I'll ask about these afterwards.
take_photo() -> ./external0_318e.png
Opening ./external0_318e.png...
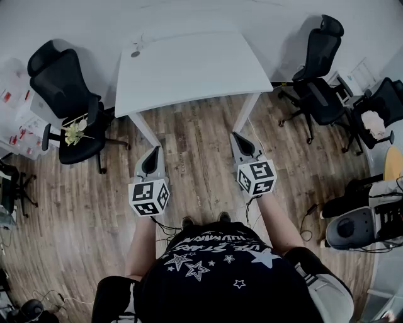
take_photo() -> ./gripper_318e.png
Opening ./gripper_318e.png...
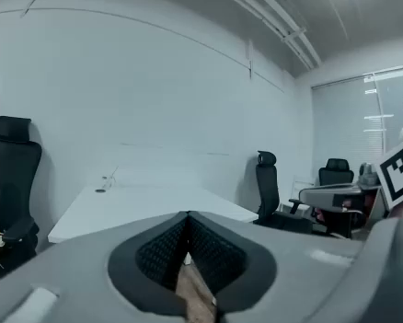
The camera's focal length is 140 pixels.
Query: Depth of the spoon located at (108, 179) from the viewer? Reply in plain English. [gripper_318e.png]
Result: 78.5 cm.
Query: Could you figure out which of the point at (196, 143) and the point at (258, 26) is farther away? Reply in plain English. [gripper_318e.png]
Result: The farther one is the point at (258, 26).
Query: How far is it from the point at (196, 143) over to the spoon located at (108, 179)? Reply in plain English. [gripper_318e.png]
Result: My estimate is 74.5 cm.
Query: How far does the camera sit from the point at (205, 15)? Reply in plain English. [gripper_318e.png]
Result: The point at (205, 15) sits about 112.3 cm away.
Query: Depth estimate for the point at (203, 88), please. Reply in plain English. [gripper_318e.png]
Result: It's roughly 118.5 cm from the lens.
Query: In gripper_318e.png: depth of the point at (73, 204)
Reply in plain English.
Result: The depth is 49.9 cm.
